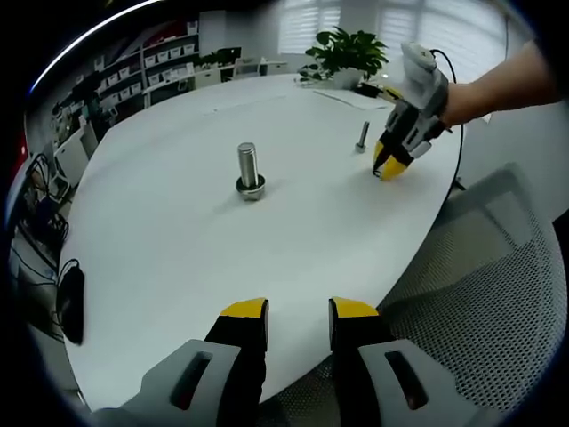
Of the two, the white table @ (x=178, y=240) and the smaller bolt @ (x=362, y=135), which is closest to the camera?

the white table

The thick threaded stud @ (x=249, y=169) farther than the point at (x=164, y=287) by? I need it in cm.

5.3 centimetres

Which one is deeper in the image, the point at (x=160, y=159) or the point at (x=394, y=68)?

the point at (x=160, y=159)

Compute the depth of the point at (x=337, y=195) in camera coordinates. I need it in cm.

24.2 centimetres

Please tell me the depth of the point at (x=260, y=124) as seen from the camera. I need it in cm.

38.3 centimetres

From this vantage point, how far off is the point at (x=164, y=303)? I need it in cm.

13.6 centimetres

